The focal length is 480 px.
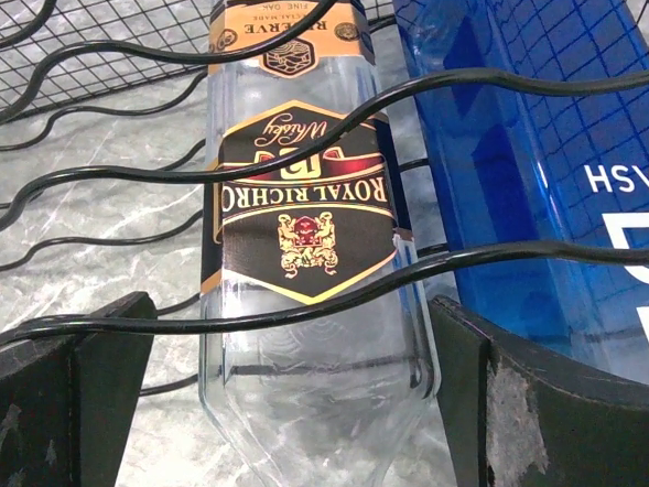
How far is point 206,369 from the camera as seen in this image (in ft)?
0.433

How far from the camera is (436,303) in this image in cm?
13.8

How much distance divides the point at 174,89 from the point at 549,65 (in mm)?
212

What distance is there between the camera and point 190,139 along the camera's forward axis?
0.884 ft

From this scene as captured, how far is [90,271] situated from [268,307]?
160mm

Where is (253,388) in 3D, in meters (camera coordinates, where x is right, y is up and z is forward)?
(-0.019, -0.039, 0.126)

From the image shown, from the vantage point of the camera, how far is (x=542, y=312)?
0.428 feet

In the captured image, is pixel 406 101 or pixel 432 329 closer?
pixel 432 329

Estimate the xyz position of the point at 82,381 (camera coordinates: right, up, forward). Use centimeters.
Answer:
(-5.3, -3.0, 10.2)

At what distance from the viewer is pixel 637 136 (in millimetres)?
140

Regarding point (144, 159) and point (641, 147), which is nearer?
point (641, 147)

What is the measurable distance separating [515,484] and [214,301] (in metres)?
0.086

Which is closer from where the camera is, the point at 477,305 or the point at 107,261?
the point at 477,305

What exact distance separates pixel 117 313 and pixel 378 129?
0.333ft

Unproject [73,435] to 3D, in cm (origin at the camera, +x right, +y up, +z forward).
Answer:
(-5.3, -4.1, 9.8)

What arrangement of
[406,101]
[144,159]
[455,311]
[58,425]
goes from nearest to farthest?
1. [58,425]
2. [455,311]
3. [406,101]
4. [144,159]

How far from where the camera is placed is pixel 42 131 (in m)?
0.294

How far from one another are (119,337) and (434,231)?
5.58 inches

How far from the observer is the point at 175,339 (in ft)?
0.740

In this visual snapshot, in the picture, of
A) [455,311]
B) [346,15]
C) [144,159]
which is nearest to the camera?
[455,311]

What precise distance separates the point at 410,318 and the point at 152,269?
0.155 meters

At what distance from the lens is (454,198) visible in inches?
6.97

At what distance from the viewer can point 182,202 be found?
0.255 metres
